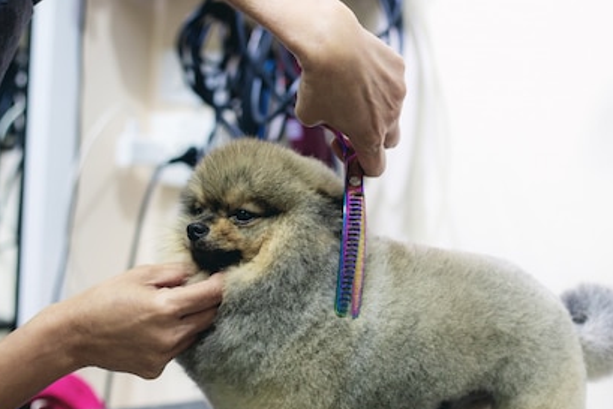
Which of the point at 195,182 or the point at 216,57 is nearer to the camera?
the point at 195,182

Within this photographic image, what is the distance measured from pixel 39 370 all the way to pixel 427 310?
326mm

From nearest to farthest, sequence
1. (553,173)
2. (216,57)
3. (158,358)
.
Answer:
(158,358), (553,173), (216,57)

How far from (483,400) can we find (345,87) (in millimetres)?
346

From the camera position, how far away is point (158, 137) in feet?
6.10

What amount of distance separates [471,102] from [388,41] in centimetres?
15

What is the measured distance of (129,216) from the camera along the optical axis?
188 centimetres

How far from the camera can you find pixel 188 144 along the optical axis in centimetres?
177

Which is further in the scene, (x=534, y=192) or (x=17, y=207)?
(x=17, y=207)

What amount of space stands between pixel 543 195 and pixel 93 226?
102cm

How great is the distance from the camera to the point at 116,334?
70 centimetres

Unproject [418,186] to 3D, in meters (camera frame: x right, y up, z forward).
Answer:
(0.17, 0.03, 1.29)

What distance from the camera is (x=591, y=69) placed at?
110 centimetres

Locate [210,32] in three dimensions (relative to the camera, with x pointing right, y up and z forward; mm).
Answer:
(-185, 333, 1701)

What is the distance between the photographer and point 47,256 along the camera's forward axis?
1.79m

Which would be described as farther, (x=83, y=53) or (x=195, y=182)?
(x=83, y=53)

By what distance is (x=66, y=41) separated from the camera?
5.86ft

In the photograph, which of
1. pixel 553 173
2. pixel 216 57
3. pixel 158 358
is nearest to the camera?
pixel 158 358

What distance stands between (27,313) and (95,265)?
0.54 ft

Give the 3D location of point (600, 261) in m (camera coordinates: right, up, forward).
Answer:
(0.37, -0.07, 1.09)

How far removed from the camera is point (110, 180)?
185 cm

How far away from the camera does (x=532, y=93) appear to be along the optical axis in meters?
1.14

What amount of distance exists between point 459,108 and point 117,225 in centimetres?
90
